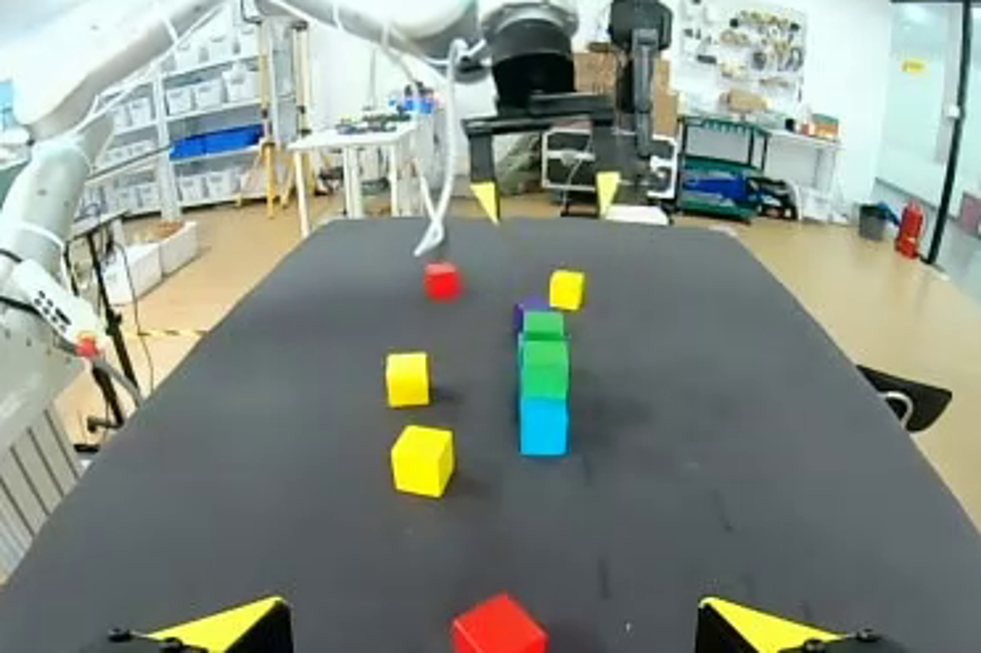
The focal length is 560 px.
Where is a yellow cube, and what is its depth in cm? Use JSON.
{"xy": [424, 456], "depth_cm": 33.2}
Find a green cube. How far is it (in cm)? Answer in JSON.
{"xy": [540, 352], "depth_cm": 37.9}
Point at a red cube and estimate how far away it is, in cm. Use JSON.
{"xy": [501, 641], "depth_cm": 22.7}
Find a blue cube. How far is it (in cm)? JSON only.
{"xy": [540, 416], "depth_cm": 37.1}
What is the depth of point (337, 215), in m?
3.57
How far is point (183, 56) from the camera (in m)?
3.38
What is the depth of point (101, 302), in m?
1.27
